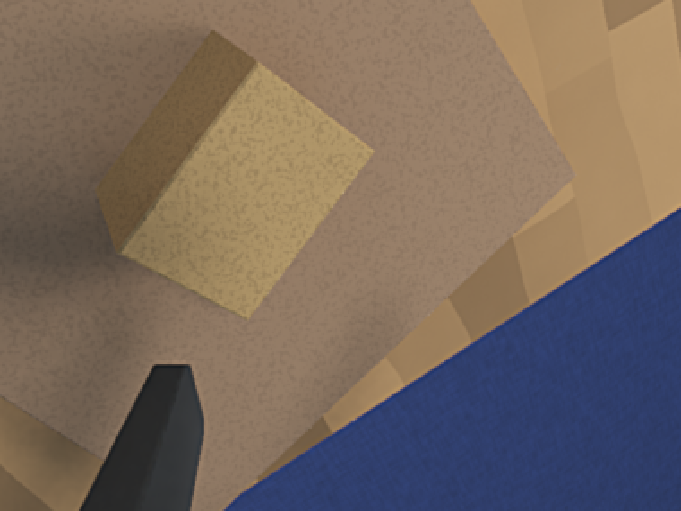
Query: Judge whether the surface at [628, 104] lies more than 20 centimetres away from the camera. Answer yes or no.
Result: yes
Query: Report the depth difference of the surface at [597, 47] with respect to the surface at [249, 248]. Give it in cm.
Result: The camera's distance to the surface at [597, 47] is greater than its distance to the surface at [249, 248] by 10.2 centimetres.
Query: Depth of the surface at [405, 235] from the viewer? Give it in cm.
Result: In this image, the depth of the surface at [405, 235] is roughly 29.7 centimetres.
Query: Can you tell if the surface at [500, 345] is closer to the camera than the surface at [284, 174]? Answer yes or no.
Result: no
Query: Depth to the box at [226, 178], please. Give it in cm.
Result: The scene depth at the box at [226, 178] is 20.8 centimetres.
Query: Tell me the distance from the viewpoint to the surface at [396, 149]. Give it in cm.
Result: From where the picture was taken, the surface at [396, 149] is about 28.0 centimetres away.
